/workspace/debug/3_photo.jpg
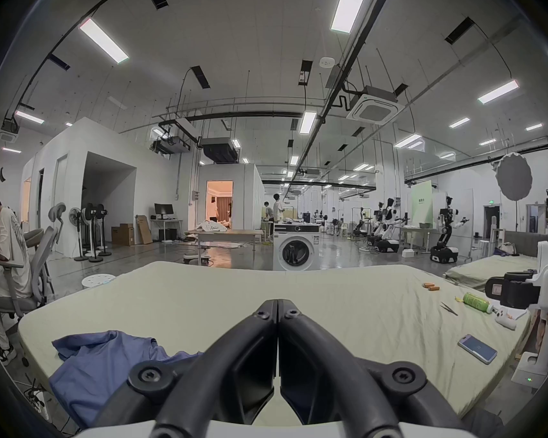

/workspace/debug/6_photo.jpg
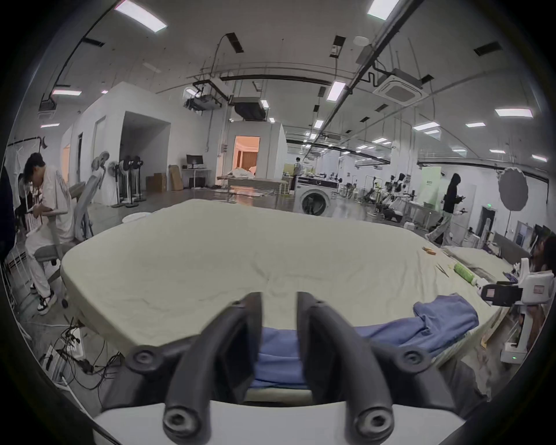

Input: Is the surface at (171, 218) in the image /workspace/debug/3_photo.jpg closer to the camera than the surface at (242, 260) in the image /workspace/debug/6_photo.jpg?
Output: no
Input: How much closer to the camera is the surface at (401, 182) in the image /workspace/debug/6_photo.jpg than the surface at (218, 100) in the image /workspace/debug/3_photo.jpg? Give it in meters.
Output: 1.69 m
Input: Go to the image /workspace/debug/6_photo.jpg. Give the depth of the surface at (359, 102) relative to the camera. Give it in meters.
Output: 6.10 m
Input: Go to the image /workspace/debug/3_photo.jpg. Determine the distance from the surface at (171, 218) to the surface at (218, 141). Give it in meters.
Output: 3.11 m
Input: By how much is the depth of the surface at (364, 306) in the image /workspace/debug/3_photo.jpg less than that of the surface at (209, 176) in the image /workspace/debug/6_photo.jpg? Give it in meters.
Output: 5.70 m
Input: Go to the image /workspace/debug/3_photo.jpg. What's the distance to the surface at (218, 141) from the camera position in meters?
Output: 5.62 m
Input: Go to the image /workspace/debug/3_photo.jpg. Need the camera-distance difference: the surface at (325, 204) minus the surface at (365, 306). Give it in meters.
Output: 7.68 m
